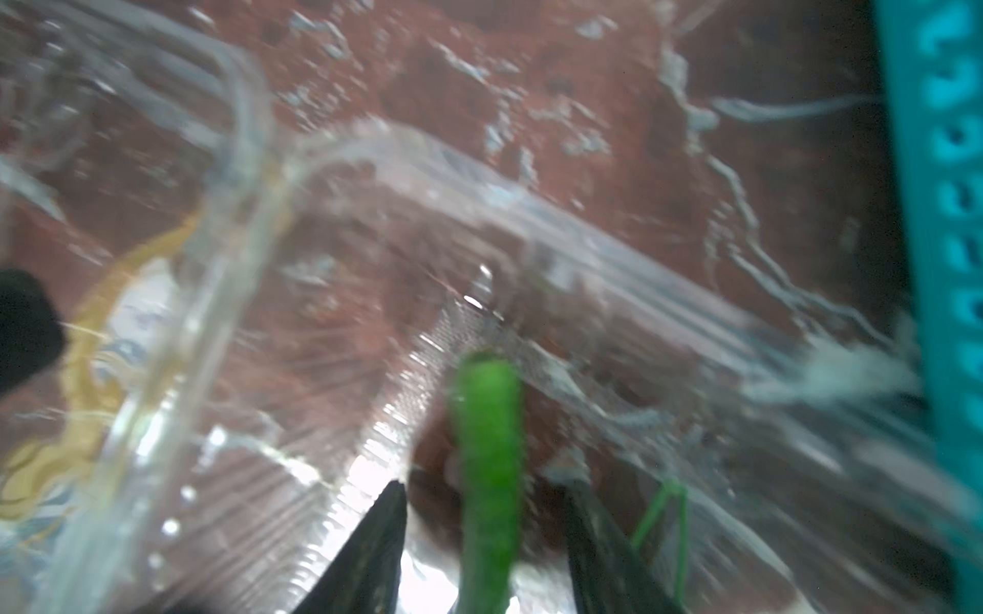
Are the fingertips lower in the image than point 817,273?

Yes.

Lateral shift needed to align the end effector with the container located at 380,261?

The left-right offset of the container located at 380,261 with respect to the end effector is 31 mm left.

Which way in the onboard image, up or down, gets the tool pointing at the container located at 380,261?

For the fingers to point right at the container located at 380,261, the wrist-cam view says move up.

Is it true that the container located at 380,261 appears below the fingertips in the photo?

No.

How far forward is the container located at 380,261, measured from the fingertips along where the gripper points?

The fingertips would draw even with the container located at 380,261 after a forward move of 34 mm.

